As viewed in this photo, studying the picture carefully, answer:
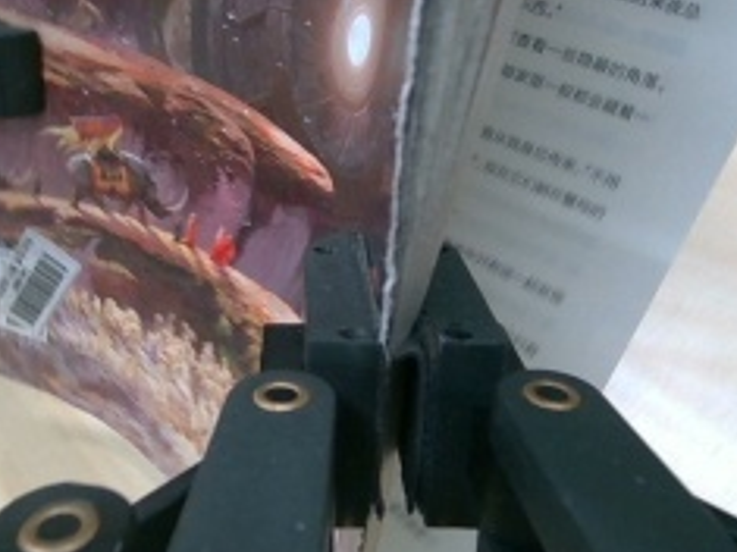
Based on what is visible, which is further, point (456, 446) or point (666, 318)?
point (666, 318)

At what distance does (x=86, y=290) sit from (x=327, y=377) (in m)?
0.13

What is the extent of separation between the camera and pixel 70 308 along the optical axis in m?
0.19

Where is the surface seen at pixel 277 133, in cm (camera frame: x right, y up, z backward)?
(-1.9, 2.9, -13.7)

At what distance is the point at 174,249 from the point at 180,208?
1.2cm

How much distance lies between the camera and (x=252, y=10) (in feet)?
0.39

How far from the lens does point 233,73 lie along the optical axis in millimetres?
133

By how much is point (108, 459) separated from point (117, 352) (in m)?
0.06

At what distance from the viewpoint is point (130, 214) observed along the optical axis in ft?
0.55

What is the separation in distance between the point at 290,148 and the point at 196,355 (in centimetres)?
7.0

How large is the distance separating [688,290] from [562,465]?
7.57 inches

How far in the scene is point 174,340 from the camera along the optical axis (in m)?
0.18

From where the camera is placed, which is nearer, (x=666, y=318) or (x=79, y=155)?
(x=79, y=155)

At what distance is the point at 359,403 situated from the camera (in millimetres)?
79

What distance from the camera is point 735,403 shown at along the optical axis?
0.21 metres

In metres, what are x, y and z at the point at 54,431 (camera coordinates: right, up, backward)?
(-0.115, -0.057, -0.244)

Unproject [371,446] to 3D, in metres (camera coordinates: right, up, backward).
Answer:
(0.000, -0.020, -0.080)

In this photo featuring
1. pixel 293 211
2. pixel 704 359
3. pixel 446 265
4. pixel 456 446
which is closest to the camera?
pixel 456 446

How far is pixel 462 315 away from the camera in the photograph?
0.09m

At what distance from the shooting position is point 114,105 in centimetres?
15.2

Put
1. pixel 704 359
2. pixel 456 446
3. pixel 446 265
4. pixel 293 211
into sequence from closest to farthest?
pixel 456 446
pixel 446 265
pixel 293 211
pixel 704 359

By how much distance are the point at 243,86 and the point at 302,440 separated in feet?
0.30
